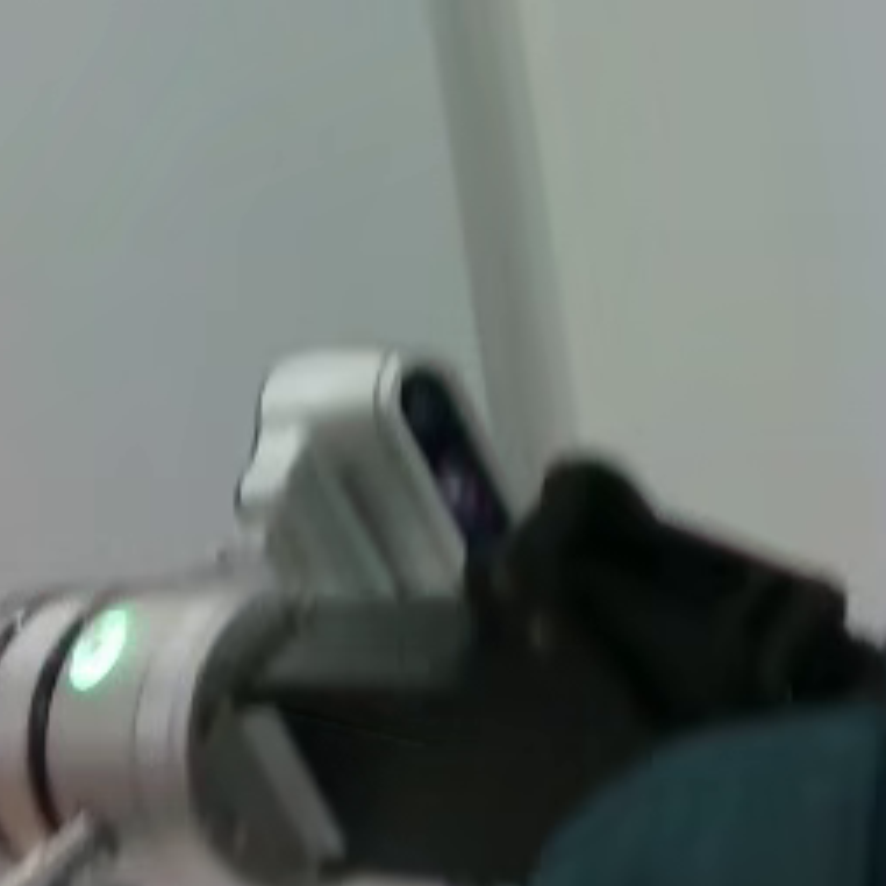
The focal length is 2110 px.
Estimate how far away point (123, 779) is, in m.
0.373
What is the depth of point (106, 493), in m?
1.472
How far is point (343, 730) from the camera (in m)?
0.358
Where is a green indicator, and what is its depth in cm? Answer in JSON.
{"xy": [99, 650], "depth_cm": 38.6}
